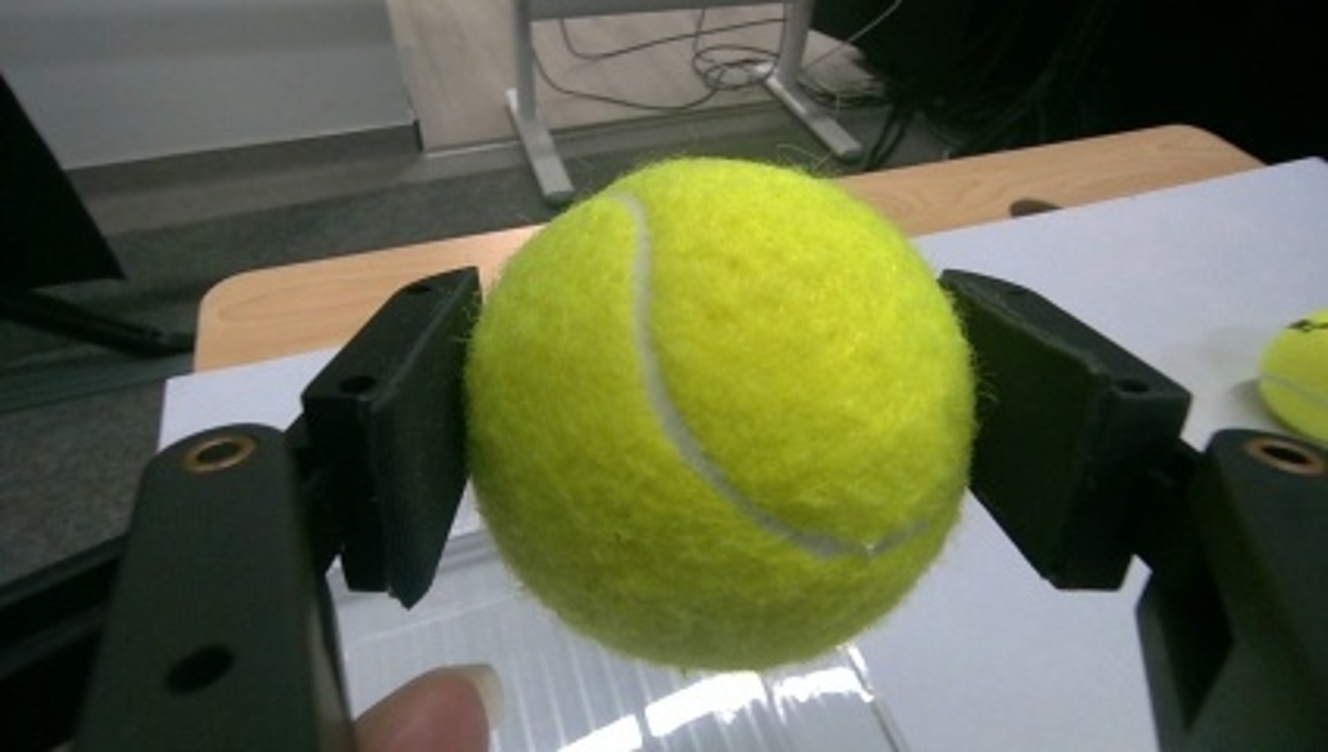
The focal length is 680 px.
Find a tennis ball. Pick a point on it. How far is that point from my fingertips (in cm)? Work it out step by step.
Where the fingertips would meet: at (693, 346), depth ≈ 10.8 cm
Tennis ball: at (721, 374), depth ≈ 7.5 cm
Forward = object depth - fingertip depth = 7.5 - 10.8 = -3.3 cm
Right of the fingertips ≈ 0.2 cm
Down from the fingertips ≈ 0.4 cm
Straight-line distance = sqrt(forward^2 + right^2 + down^2) = sqrt((-3.3)^2 + 0.2^2 + 0.4^2) = 3.3 cm
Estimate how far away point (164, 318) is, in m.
1.255
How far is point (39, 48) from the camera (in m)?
1.339
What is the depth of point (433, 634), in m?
0.241
